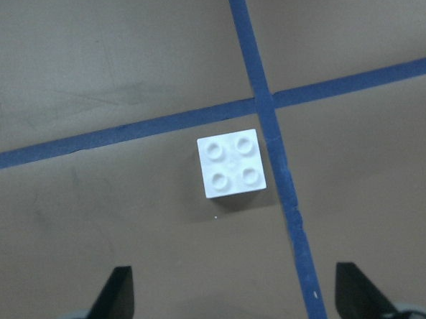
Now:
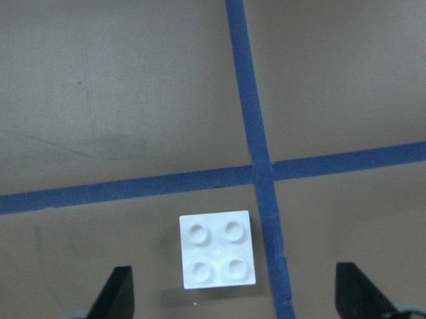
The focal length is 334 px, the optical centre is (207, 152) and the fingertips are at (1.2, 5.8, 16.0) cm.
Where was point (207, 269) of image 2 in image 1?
[224, 179]
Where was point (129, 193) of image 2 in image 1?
[150, 131]
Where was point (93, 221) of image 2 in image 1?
[121, 157]
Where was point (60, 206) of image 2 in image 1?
[91, 147]
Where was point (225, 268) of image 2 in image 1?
[239, 177]
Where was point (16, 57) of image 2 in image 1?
[38, 24]
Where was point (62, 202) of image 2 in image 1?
[92, 144]
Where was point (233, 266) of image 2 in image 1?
[246, 175]
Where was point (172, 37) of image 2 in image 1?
out of view
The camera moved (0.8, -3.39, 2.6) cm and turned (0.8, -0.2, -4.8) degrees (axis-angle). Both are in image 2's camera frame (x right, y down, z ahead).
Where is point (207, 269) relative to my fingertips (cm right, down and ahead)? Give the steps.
Same point in image 1: (224, 179)
Lens distortion: small
Without the rotation = (224, 179) rotated by (-0.8, 0.2, 4.8) degrees = (223, 185)
Disparity in y = 185 - 269 = -84 px
Pixels from centre = 185 - 152 = 33 px
Depth = (focal length × move down - pixels from centre × move ahead) / disparity = (334 × (-3.39) - 33 × 2.6) / (-84) = (-1132.26 - 85.8) / (-84) = -1218.06 / (-84) = 14.5 cm
Right of the camera = (x - centre x) × depth / focal length = (207 - 207) × 14.5 / 334 = 0.0 cm
Down from the camera = (y - centre y) × depth / focal length = (269 - 152) × 14.5 / 334 = 5.1 cm
Offset = (right, down, depth) - fingertips = (0.0, 5.1, 14.5) - (1.2, 5.8, 16.0) = (-1.2, -0.7, -1.5) cm
If I closed now, would that point be between the fingertips? yes
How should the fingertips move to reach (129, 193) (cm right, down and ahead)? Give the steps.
Same point in image 1: (150, 131)
Lens distortion: small
Without the rotation = (150, 131) rotated by (-0.8, 0.2, 4.8) degrees = (153, 131)
Disparity in y = 131 - 193 = -62 px
Pixels from centre = 131 - 152 = -21 px
Depth = (focal length × move down - pixels from centre × move ahead) / disparity = (334 × (-3.39) - (-21) × 2.6) / (-62) = (-1132.26 - (-54.6)) / (-62) = -1077.66 / (-62) = 17.4 cm
Right of the camera = (x - centre x) × depth / focal length = (129 - 207) × 17.4 / 334 = -4.1 cm
Down from the camera = (y - centre y) × depth / focal length = (193 - 152) × 17.4 / 334 = 2.1 cm
Offset = (right, down, depth) - fingertips = (-4.1, 2.1, 17.4) - (1.2, 5.8, 16.0) = (-5.3, -3.7, 1.4) cm
If I closed now, would that point be between the fingertips? no
